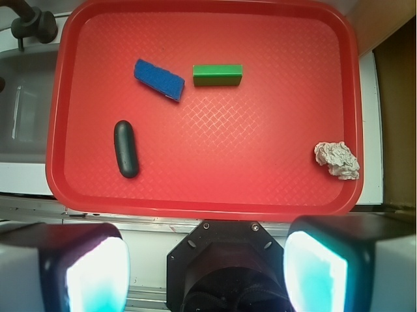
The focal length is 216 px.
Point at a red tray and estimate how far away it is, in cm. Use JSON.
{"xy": [209, 206], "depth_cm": 27.6}
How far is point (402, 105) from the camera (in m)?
0.248
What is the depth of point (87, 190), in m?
0.290
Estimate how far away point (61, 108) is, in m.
0.290
